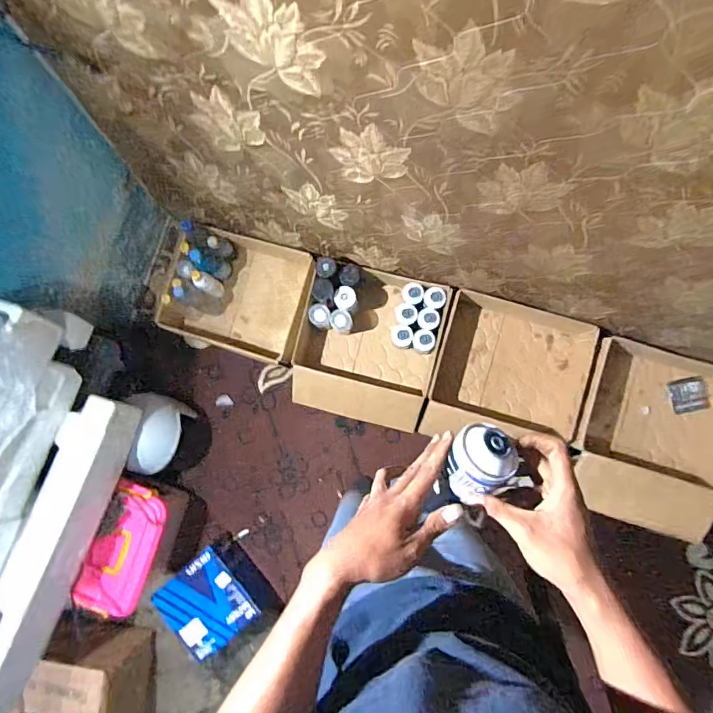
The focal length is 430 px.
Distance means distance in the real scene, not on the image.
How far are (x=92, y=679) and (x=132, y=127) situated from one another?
1409mm

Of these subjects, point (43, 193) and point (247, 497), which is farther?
point (247, 497)

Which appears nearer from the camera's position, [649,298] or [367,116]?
[367,116]

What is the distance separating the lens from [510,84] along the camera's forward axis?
0.602 metres

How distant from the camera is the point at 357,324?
141.1 cm

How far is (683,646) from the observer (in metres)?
1.264

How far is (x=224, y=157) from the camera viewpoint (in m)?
0.986

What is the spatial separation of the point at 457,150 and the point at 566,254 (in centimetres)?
38.3

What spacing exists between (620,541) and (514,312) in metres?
0.804

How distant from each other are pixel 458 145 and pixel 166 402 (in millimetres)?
1083

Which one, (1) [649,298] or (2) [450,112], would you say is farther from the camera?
(1) [649,298]

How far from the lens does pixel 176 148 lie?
100.8 centimetres

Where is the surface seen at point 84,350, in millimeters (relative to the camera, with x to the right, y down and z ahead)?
(-707, -17, 1121)

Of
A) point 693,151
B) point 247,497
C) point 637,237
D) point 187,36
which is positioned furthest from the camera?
point 247,497

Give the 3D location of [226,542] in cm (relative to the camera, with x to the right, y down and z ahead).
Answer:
(-41.4, 59.4, 137.7)

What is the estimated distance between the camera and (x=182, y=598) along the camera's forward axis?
1.250m

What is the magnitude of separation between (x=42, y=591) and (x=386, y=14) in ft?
4.481

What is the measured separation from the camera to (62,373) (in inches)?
41.98

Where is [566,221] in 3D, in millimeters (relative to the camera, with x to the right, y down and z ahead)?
(424, -272, 871)

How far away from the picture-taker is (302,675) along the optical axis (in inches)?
14.46

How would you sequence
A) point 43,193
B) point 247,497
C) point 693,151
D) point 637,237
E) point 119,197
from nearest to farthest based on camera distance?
point 693,151 → point 637,237 → point 43,193 → point 119,197 → point 247,497

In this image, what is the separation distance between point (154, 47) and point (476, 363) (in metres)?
1.111

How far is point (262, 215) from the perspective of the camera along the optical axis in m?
1.195
